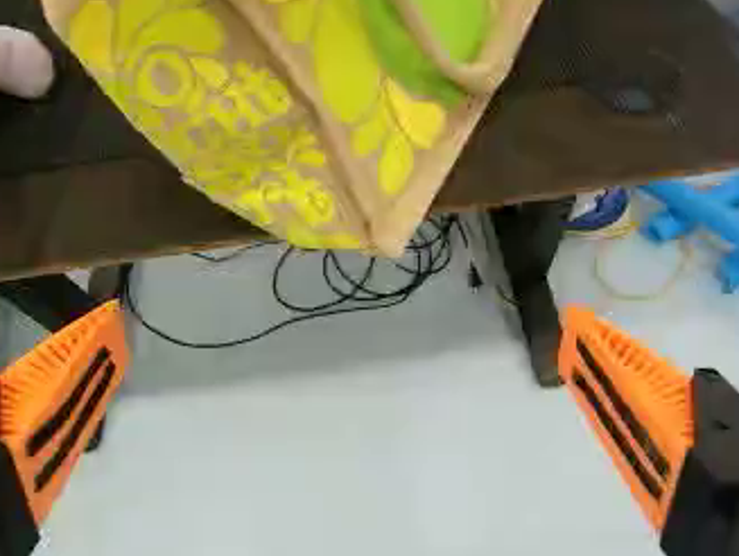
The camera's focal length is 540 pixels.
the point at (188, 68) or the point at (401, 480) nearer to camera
point at (188, 68)
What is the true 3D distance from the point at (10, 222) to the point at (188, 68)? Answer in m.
0.304
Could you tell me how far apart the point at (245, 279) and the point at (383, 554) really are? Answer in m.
0.579
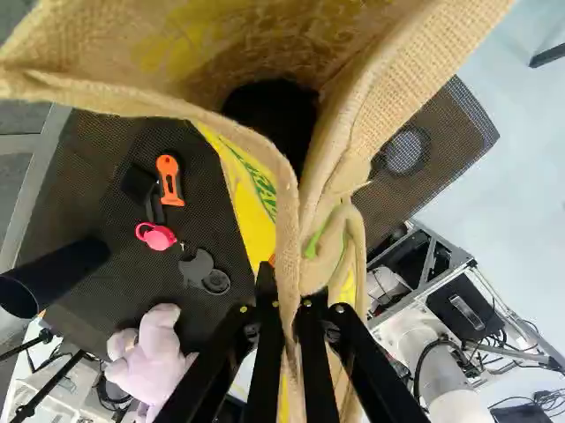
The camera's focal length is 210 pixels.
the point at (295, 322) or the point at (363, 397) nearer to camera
point at (363, 397)
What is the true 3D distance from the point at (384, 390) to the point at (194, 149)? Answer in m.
0.435
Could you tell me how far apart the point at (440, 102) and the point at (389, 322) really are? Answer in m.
0.564
